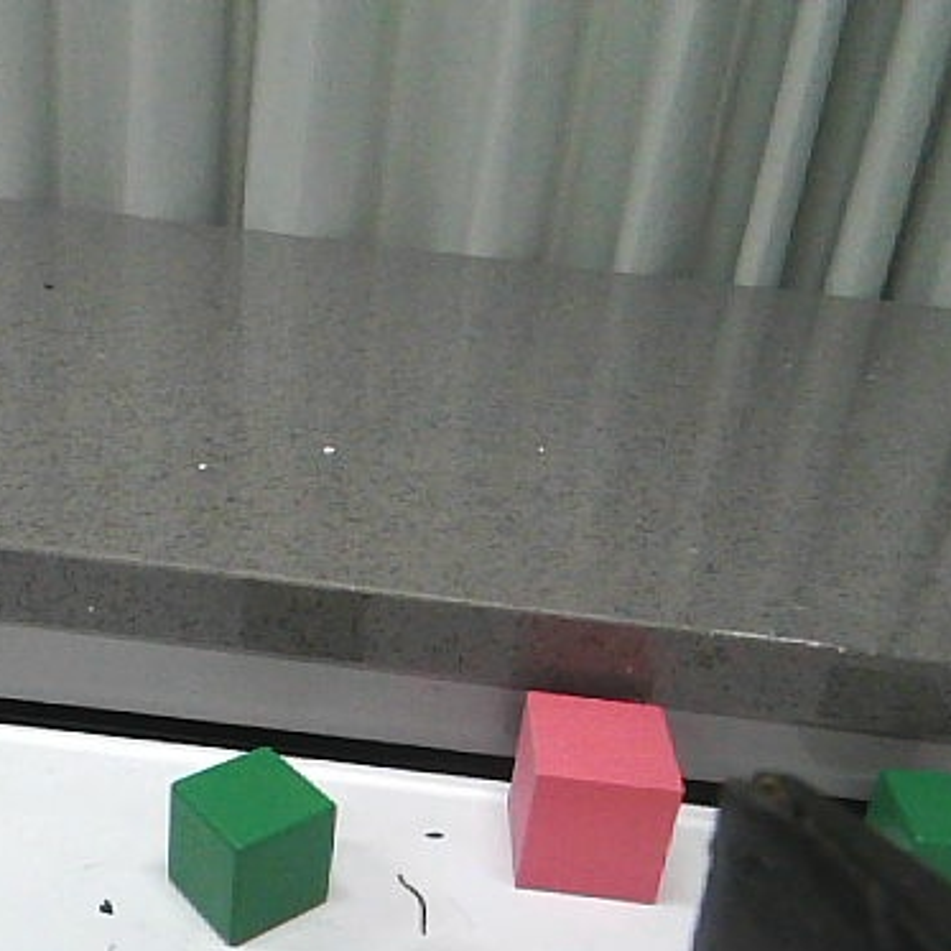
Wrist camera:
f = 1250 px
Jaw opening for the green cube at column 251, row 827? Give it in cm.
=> 7.2
